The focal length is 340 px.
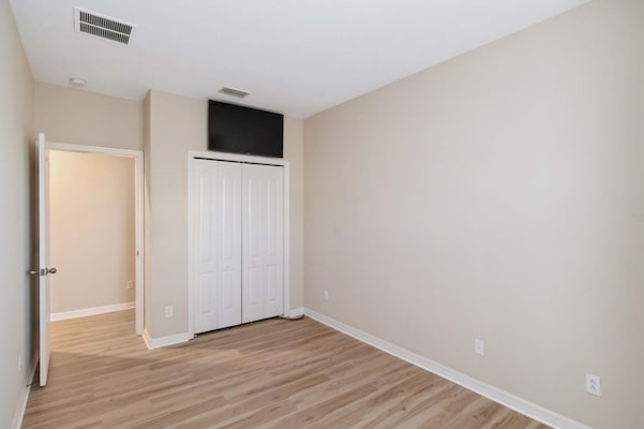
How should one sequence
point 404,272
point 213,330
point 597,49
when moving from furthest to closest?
point 213,330 → point 404,272 → point 597,49

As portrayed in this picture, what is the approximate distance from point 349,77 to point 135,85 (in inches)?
84.4

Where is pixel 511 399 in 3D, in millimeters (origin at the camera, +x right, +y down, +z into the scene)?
(1384, 1348, 2470)

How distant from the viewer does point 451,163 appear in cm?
289

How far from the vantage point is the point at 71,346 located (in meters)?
3.61

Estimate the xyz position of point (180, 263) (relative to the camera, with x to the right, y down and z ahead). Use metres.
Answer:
(-1.56, 0.54, 3.81)

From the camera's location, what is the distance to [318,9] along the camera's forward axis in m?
2.19

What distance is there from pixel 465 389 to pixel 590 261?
4.48 feet

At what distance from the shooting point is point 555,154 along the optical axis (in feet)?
7.41

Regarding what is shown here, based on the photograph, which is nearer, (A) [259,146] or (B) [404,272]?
(B) [404,272]

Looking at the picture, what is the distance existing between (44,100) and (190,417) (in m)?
3.27

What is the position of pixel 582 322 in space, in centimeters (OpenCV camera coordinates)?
(165, 68, 214)

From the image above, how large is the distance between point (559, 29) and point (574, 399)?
2403mm

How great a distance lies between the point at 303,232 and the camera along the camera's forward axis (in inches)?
188

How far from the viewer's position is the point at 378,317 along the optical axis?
11.8 ft

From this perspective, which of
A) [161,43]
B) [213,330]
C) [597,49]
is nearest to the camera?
[597,49]

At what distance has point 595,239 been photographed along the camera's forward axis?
2088 mm

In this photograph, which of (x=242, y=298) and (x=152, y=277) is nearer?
(x=152, y=277)

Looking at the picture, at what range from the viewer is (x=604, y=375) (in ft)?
6.75

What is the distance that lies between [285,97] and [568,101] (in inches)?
105

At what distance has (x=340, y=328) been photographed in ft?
13.4

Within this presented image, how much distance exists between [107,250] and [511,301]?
16.5 ft

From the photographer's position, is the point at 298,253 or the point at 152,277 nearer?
the point at 152,277
